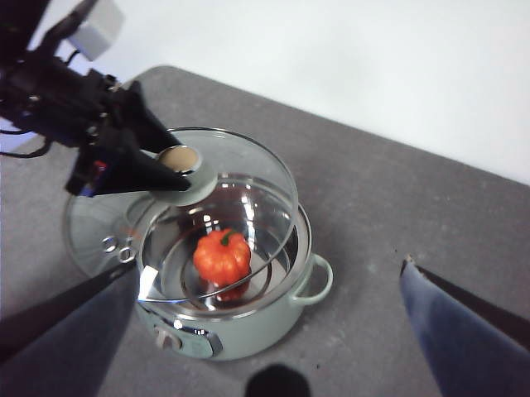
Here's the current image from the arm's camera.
remaining end effector advance to the pumpkin at [222, 257] = 32.6 cm
the pumpkin at [222, 257] sideways correction = left 6.6 cm
